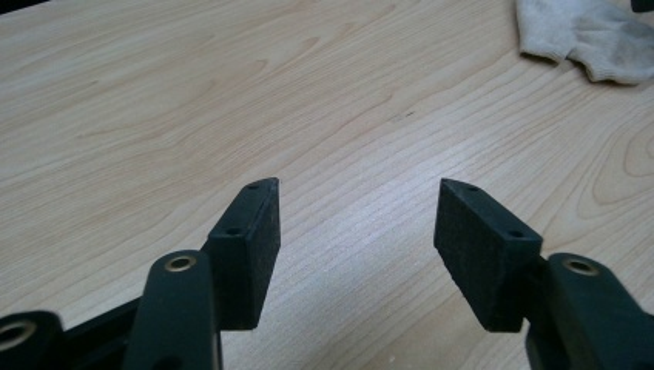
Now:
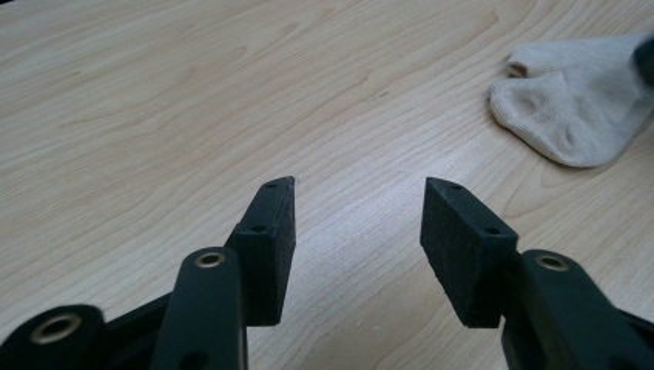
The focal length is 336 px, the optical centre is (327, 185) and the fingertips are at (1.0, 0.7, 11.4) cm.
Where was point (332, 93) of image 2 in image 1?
[356, 111]
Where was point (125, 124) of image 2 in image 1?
[144, 137]
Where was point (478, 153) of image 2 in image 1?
[509, 180]
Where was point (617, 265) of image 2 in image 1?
out of view
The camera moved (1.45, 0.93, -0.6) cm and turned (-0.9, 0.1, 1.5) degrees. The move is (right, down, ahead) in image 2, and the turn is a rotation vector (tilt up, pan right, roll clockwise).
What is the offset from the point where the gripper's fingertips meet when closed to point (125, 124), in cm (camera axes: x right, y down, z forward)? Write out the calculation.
Same point in image 1: (144, 137)
Lens distortion: small
With the camera's turn undone = (144, 137) rotated by (0.9, -0.1, -1.5) degrees = (142, 136)
Parallax in x = 142 - 125 = 17 px
Pixels from centre = 142 - 327 = -185 px
Depth = (focal length × move right - pixels from centre × move ahead) / parallax = (336 × 1.45 - (-185) × (-0.6)) / 17 = (487.2 - 111) / 17 = 376.2 / 17 = 22.1 cm
Right of the camera = (x - centre x) × depth / focal length = (125 - 327) × 22.1 / 336 = -13.3 cm
Down from the camera = (y - centre y) × depth / focal length = (124 - 185) × 22.1 / 336 = -4.0 cm
Offset = (right, down, depth) - fingertips = (-13.3, -4.0, 22.1) - (1.0, 0.7, 11.4) = (-14.3, -4.7, 10.7) cm
Between the fingers? no
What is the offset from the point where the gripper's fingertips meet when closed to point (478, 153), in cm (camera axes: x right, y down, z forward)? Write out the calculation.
Same point in image 1: (509, 180)
Lens distortion: small
With the camera's turn undone = (509, 180) rotated by (0.9, -0.1, -1.5) degrees = (508, 170)
Parallax in x = 508 - 478 = 30 px
Pixels from centre = 508 - 327 = 181 px
Depth = (focal length × move right - pixels from centre × move ahead) / parallax = (336 × 1.45 - 181 × (-0.6)) / 30 = (487.2 - (-108.6)) / 30 = 595.8 / 30 = 19.9 cm
Right of the camera = (x - centre x) × depth / focal length = (478 - 327) × 19.9 / 336 = 8.9 cm
Down from the camera = (y - centre y) × depth / focal length = (153 - 185) × 19.9 / 336 = -1.9 cm
Offset = (right, down, depth) - fingertips = (8.9, -1.9, 19.9) - (1.0, 0.7, 11.4) = (7.9, -2.6, 8.5) cm
Between the fingers? no
